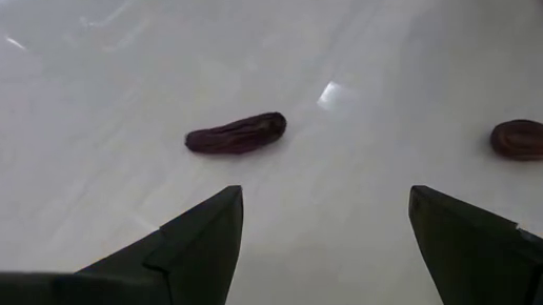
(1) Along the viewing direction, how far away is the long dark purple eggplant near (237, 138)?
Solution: Approximately 19.2 centimetres.
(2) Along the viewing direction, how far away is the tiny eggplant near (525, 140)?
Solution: Approximately 20.3 centimetres.
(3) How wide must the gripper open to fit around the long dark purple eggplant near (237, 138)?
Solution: Approximately 1.8 centimetres.
